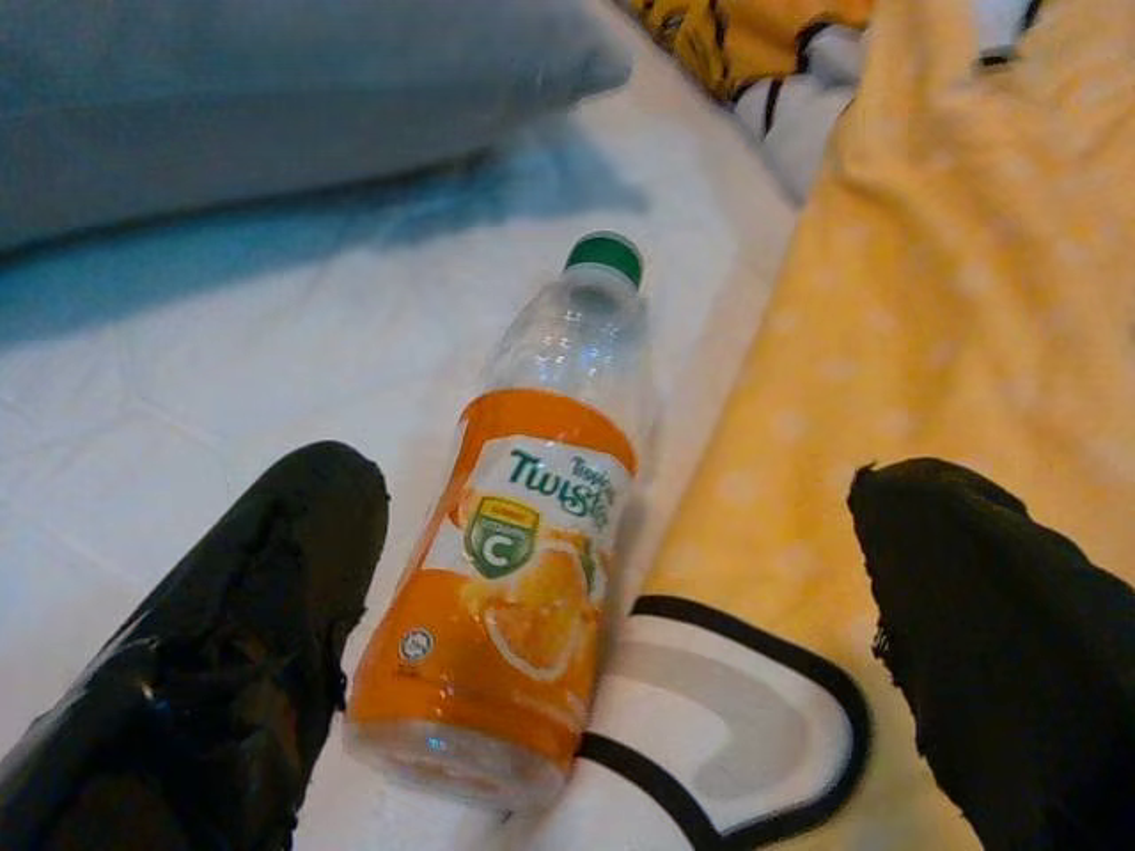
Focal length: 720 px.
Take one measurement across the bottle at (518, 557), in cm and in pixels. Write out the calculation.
Actual span ≈ 18.5 cm
Edges: (438, 790), (627, 242)
Apparent span = sqrt((627 - 438)^2 + (790 - 242)^2) = 580 px
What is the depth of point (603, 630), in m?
0.195
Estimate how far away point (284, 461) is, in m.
0.087
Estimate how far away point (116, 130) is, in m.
0.219
